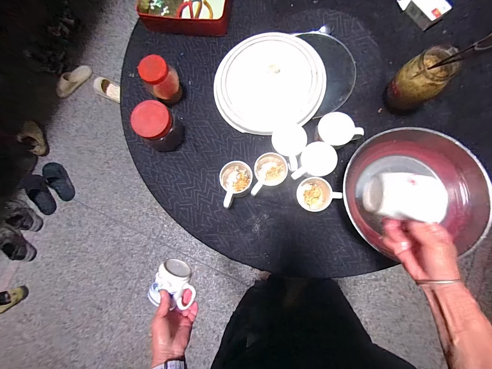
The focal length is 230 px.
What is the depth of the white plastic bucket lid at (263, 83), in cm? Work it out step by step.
Edges: (213, 83), (326, 83)
Real span across the view ≈ 31.6 cm
Span in the image = 326 - 213 = 113 px
Depth = focal length × real span / span in the image = 230 × 31.6 / 113 = 64.3 cm
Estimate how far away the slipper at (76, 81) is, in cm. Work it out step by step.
Edges: (58, 96), (90, 66)
Real span across the view ≈ 27.6 cm
Span in the image = √((90 - 58)² + (96 - 66)²) = 44 px
Depth = focal length × real span / span in the image = 230 × 27.6 / 44 = 144.3 cm
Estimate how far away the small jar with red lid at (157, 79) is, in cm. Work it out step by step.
Edges: (141, 59), (180, 98)
Real span across the view ≈ 15.2 cm
Span in the image = √((180 - 141)² + (98 - 59)²) = 55 px
Depth = focal length × real span / span in the image = 230 × 15.2 / 55 = 63.6 cm
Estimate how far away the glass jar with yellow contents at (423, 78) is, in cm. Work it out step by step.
Edges: (385, 97), (458, 51)
Real span across the view ≈ 20.4 cm
Span in the image = √((458 - 385)² + (97 - 51)²) = 86 px
Depth = focal length × real span / span in the image = 230 × 20.4 / 86 = 54.6 cm
